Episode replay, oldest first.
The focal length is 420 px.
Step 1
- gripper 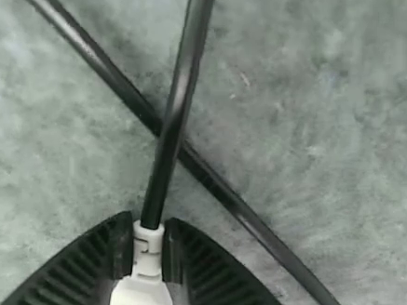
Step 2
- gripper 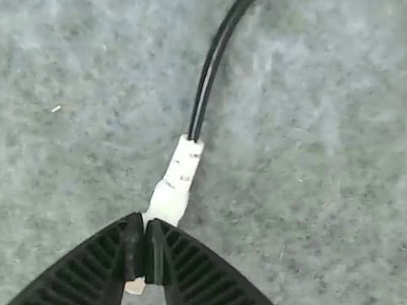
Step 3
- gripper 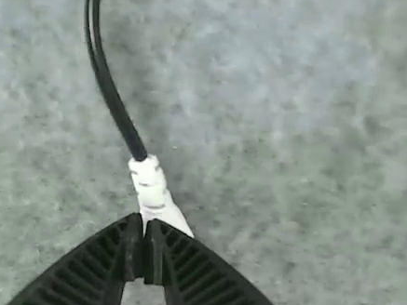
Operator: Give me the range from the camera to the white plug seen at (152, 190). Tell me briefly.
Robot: Close to 5.1 inches.
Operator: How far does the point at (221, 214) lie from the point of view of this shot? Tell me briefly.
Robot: That's 5.5 inches.
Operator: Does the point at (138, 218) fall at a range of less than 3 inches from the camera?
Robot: no
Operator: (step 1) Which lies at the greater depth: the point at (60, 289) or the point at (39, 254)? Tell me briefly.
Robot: The point at (39, 254) is deeper.
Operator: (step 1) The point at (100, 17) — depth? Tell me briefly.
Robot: Depth: 3.9 inches.
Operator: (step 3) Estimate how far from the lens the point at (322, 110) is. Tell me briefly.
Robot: Estimated at 5.0 inches.
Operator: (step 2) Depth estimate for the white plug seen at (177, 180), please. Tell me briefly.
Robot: Maybe 5.2 inches.
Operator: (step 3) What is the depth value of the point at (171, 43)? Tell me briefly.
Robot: Close to 4.6 inches.
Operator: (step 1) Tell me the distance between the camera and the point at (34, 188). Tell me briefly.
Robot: 4.6 inches, roughly.
